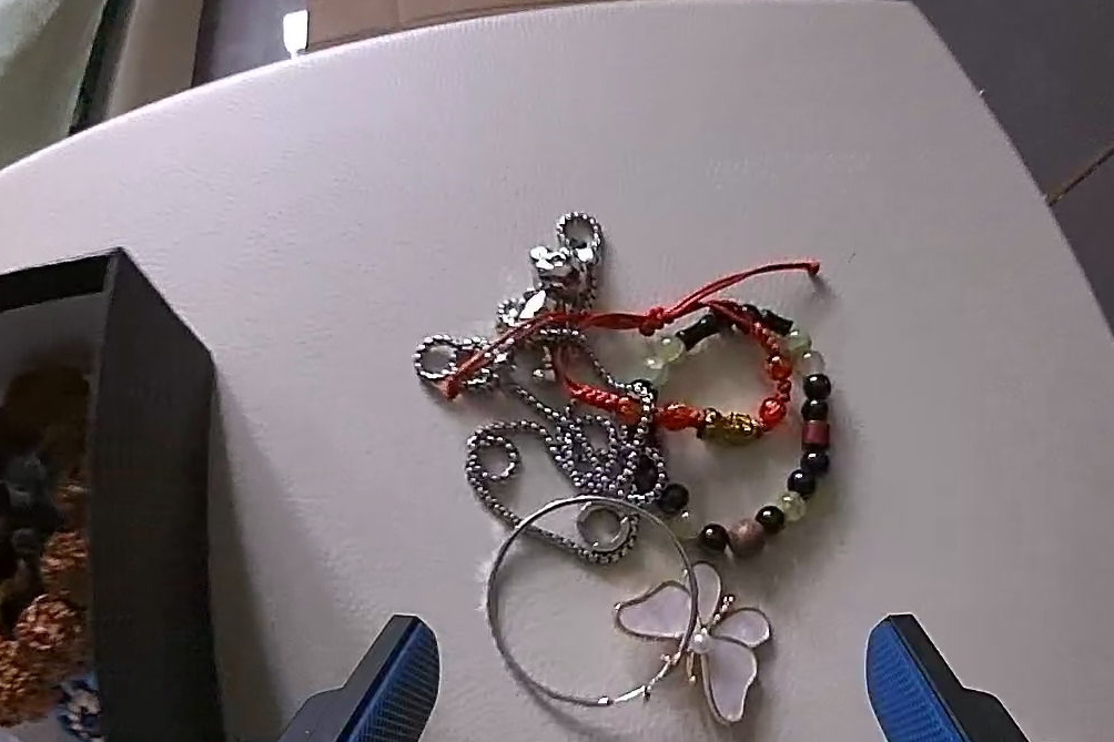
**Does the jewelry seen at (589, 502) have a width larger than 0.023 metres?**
yes

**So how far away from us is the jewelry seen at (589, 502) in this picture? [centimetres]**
It's about 16.7 centimetres away.

